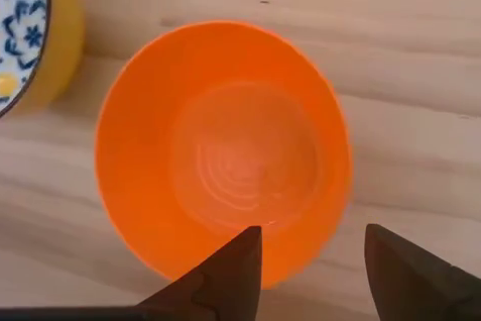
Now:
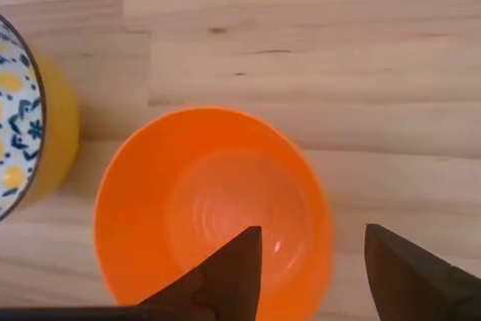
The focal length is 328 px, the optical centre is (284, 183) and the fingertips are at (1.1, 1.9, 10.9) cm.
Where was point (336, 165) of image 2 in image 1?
[356, 113]
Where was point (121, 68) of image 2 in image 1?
out of view
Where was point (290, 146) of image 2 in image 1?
[320, 78]
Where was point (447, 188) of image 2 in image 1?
[463, 148]
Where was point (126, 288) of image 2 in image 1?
[130, 227]
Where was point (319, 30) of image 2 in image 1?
out of view
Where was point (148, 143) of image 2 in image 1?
[161, 58]
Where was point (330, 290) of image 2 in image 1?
[333, 241]
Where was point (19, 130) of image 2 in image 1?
[14, 34]
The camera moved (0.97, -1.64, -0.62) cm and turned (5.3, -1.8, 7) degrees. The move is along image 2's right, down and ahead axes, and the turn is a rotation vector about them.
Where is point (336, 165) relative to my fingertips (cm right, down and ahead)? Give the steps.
In image 1: (356, 113)
Lens distortion: small
Corrected for the turn = (356, 113) rotated by (-5.3, 1.8, -7) degrees = (358, 135)
Disparity in y = 135 - 165 = -30 px
Pixels from centre = 135 - 183 = -48 px
Depth = (focal length * move down - pixels from centre * move ahead) / disparity = (328 * (-1.64) - (-48) * (-0.62)) / (-30) = (-537.92 - 29.76) / (-30) = -567.68 / (-30) = 18.9 cm
Right of the camera = (x - centre x) * depth / focal length = (336 - 284) * 18.9 / 328 = 3.0 cm
Down from the camera = (y - centre y) * depth / focal length = (165 - 183) * 18.9 / 328 = -1.0 cm
Offset = (right, down, depth) - fingertips = (3.0, -1.0, 18.9) - (1.1, 1.9, 10.9) = (1.9, -2.9, 8.0) cm
Would the fingertips close on that exact spot? no
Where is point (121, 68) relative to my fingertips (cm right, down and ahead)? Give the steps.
In image 1: out of view, so can't triangulate
Depth: about 20.8 cm
Right of the camera: about -10.5 cm
Down from the camera: about -7.4 cm
Offset = (right, down, depth) - fingertips = (-10.5, -7.4, 20.8) - (1.1, 1.9, 10.9) = (-11.6, -9.3, 9.9) cm
Would the fingertips close on that exact spot? no
